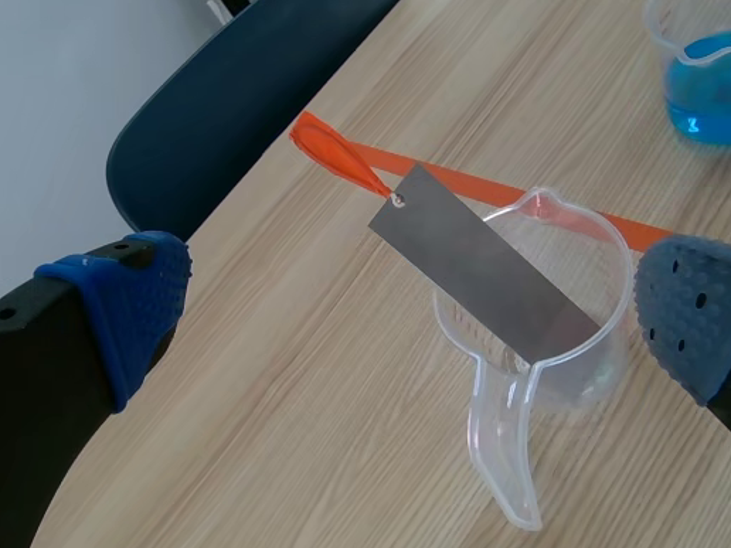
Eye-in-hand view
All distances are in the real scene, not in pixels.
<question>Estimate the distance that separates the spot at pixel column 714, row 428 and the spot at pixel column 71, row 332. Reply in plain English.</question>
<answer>The real-world distance between the spot at pixel column 714, row 428 and the spot at pixel column 71, row 332 is approximately 29.1cm.</answer>
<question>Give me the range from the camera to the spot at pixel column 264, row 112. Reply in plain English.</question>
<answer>In this image, the depth of the spot at pixel column 264, row 112 is roughly 64.6cm.</answer>
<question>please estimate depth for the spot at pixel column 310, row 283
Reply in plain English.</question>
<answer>The camera is separated from the spot at pixel column 310, row 283 by 45.1cm.</answer>
